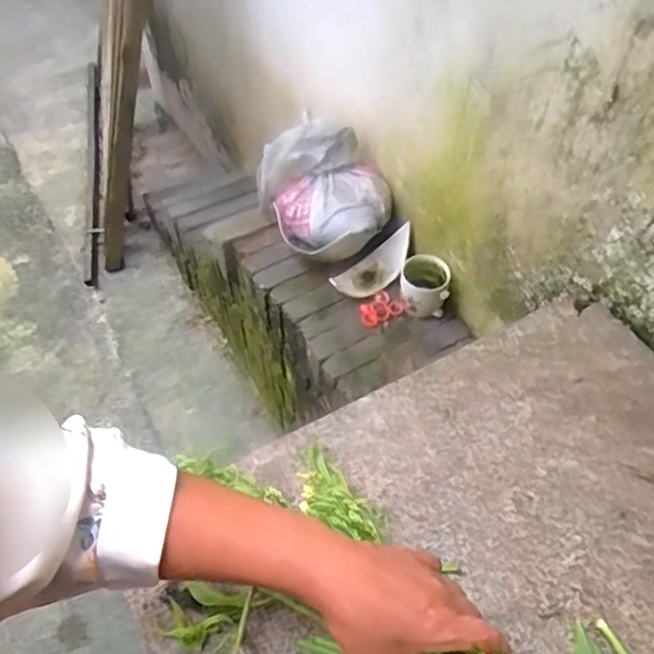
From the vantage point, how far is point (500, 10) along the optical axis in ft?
2.530

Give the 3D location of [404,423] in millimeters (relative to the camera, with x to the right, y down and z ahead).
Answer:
(79, 98, 641)

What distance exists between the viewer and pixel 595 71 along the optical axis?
675 millimetres

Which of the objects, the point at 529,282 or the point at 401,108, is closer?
the point at 529,282

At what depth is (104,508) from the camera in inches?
13.77

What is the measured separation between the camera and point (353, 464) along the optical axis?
61.0 centimetres

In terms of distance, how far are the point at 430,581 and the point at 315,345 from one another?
0.664 meters

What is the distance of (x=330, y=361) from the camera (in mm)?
1023

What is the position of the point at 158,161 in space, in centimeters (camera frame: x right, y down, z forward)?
(-56.9, -56.0, 217.9)

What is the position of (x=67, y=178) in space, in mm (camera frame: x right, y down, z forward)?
(-831, -473, 2061)

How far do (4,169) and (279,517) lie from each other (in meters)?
2.079

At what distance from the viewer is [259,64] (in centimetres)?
161.3

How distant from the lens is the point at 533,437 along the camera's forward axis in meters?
0.641

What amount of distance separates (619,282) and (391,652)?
1.791 feet

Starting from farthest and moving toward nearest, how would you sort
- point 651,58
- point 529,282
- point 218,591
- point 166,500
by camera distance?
point 529,282 > point 651,58 > point 218,591 > point 166,500

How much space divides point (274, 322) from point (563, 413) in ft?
2.060

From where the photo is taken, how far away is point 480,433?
643mm

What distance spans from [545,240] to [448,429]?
1.082 ft

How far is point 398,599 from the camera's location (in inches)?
14.61

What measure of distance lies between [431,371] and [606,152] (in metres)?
0.303

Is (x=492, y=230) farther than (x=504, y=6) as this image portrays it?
Yes

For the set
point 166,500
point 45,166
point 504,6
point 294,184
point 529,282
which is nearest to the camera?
point 166,500

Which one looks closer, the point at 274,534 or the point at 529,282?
the point at 274,534
